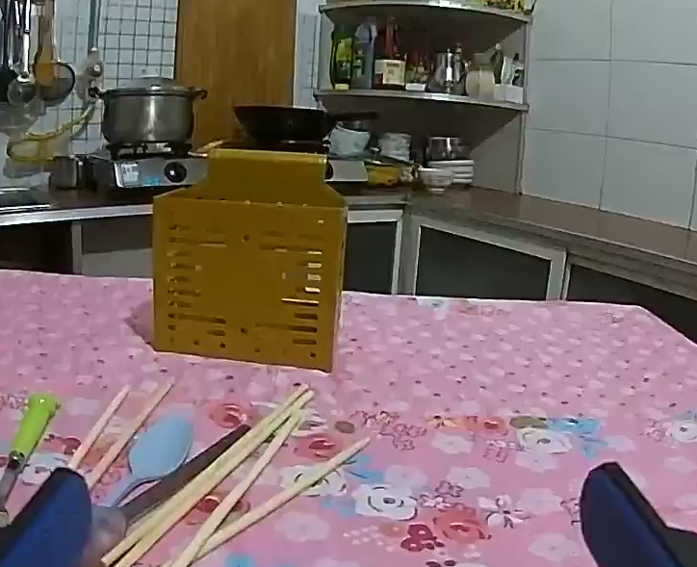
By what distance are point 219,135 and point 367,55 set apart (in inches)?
23.42

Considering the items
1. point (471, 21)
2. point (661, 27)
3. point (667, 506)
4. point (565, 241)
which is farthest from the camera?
point (471, 21)

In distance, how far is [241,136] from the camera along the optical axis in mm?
1914

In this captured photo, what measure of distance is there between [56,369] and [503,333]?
424 mm

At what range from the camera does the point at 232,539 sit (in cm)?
26.4

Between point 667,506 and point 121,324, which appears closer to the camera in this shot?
point 667,506

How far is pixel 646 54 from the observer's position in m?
1.554

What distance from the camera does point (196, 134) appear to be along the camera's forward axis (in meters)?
1.823

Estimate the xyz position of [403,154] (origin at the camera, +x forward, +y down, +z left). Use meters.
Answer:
(2.141, -0.474, -0.204)

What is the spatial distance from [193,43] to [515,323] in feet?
5.078

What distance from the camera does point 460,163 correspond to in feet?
6.867

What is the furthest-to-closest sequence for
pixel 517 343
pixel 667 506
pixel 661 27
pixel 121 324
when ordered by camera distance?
pixel 661 27 → pixel 517 343 → pixel 121 324 → pixel 667 506

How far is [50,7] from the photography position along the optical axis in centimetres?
143.4

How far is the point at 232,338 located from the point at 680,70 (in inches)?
63.58

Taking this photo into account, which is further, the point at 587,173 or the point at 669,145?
the point at 587,173

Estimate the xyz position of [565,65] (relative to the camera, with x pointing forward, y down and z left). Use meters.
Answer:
(1.807, -0.732, -0.732)

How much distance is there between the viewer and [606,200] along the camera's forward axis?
1.758m

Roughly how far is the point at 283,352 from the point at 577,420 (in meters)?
0.235

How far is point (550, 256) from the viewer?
128.3cm

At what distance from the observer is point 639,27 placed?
155.6cm

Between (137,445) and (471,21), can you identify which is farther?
(471,21)

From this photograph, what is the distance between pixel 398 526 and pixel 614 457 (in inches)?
6.60

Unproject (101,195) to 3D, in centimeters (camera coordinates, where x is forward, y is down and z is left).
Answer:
(131.2, -21.0, 58.4)
